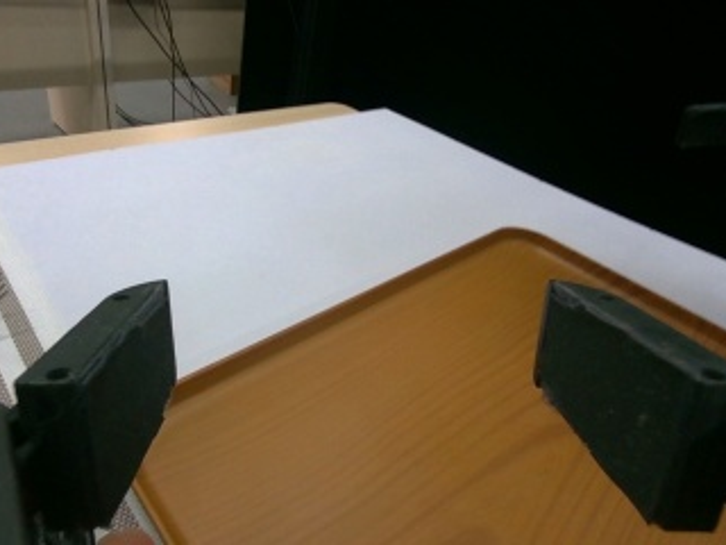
Compute the norm of the vector from the surface at x=200, y=141 to the surface at x=425, y=478. Round it. Say it as you would aloud.
Forty-two centimetres
Guess how far the surface at x=425, y=478 is from the lens. Round it. Say it as you would aloud.
Twenty-four centimetres
Could you check if the surface at x=532, y=119 is closer to the camera than 60 centimetres? (yes/no)
No
Say whether the surface at x=507, y=85 sits closer to the lens than the surface at x=150, y=21 does. (yes/no)
Yes
How much is the distance from the surface at x=532, y=119 to the surface at x=150, y=21? Round it. Say it as you would aloud.
One hundred nineteen centimetres
Estimate the distance between the camera and the surface at x=35, y=248. Round it. Say it as you would aloud.
Thirty-two centimetres
How much farther away does the surface at x=200, y=141 sit than the surface at x=475, y=487? Round it. Say it as you would aloud.
Twenty-seven centimetres
